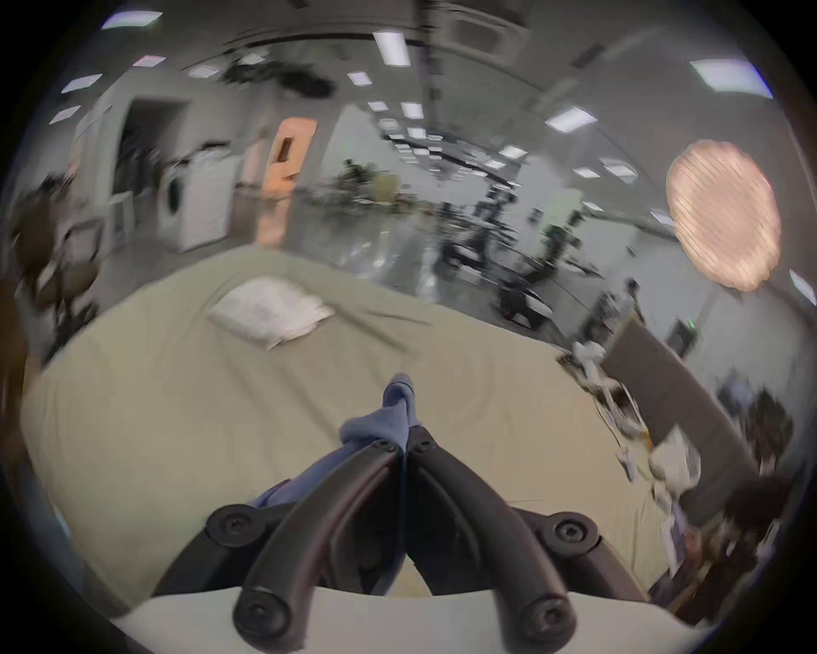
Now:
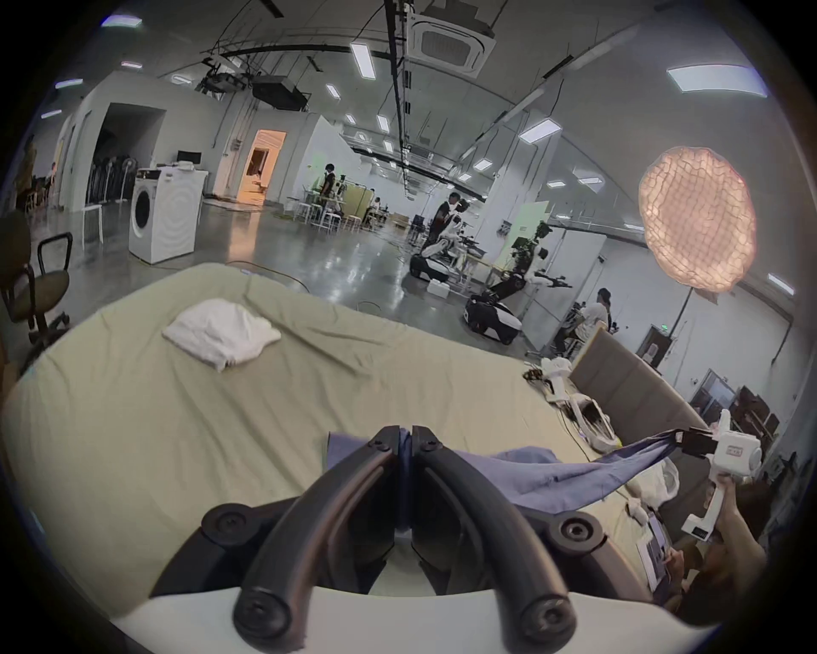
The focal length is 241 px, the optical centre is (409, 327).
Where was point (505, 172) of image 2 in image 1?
[536, 160]
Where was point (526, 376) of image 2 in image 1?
[560, 360]
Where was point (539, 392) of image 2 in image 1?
[572, 376]
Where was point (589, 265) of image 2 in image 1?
[620, 256]
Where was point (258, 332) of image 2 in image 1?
[310, 310]
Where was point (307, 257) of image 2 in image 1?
[336, 243]
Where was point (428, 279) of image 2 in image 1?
[458, 265]
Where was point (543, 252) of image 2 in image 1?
[575, 240]
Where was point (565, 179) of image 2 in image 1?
[596, 169]
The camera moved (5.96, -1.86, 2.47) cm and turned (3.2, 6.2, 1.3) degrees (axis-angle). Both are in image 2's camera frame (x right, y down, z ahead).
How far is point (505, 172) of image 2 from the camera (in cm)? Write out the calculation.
Same point in image 1: (536, 160)
Lens distortion: too large to triangulate
Depth by eye ≈ 492.0 cm
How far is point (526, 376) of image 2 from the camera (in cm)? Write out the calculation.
Same point in image 1: (560, 360)
Lens distortion: too large to triangulate
Depth by eye ≈ 101.2 cm
